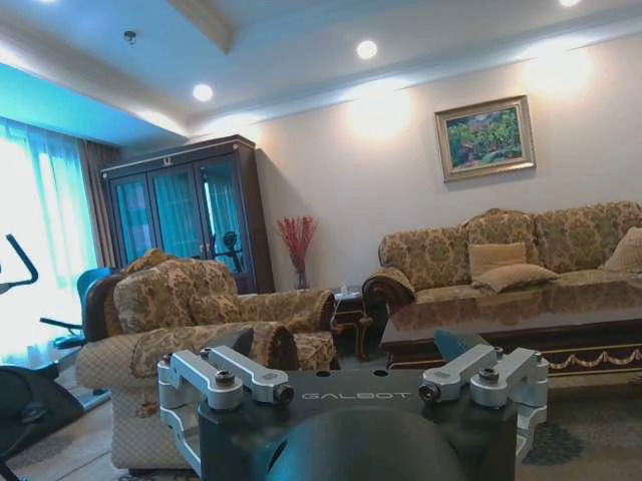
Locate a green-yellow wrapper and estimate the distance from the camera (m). Not found
